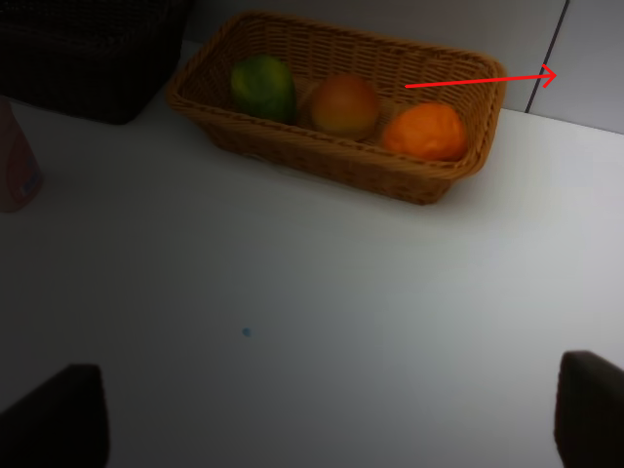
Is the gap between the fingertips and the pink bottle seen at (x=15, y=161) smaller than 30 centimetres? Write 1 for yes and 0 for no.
0
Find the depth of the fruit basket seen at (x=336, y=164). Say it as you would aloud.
fifty-two centimetres
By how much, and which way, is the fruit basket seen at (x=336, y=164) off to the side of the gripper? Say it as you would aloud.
three centimetres to the right
